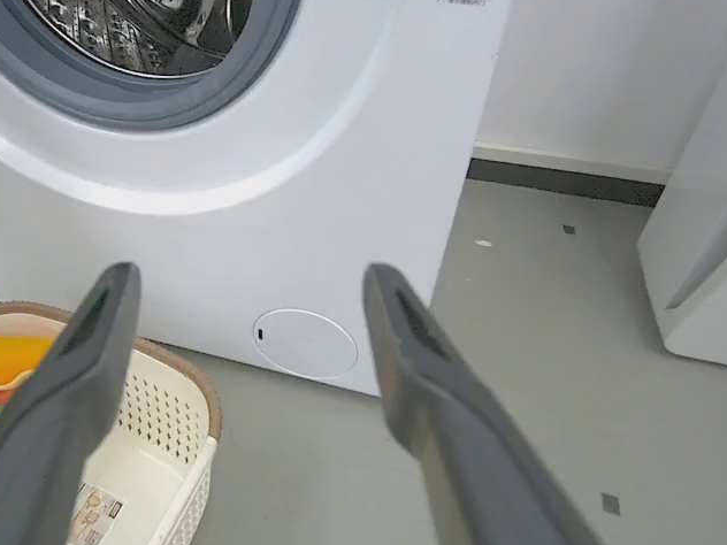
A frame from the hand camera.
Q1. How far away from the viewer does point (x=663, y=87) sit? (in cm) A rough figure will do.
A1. approx. 90 cm

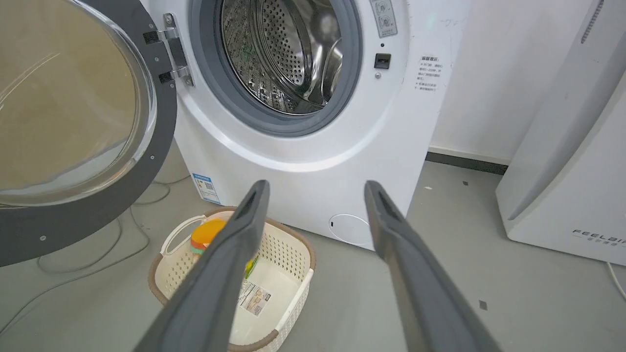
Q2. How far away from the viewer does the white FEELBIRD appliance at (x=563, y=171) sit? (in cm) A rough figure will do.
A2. approx. 50 cm

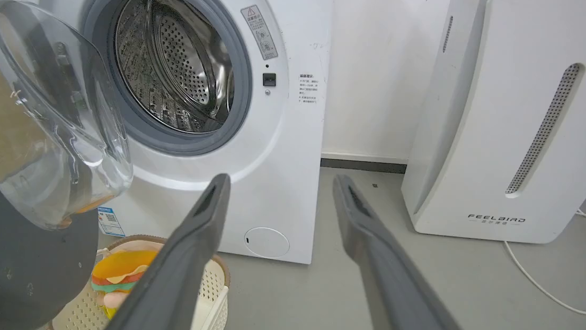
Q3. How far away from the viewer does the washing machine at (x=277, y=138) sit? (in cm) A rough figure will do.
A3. approx. 49 cm

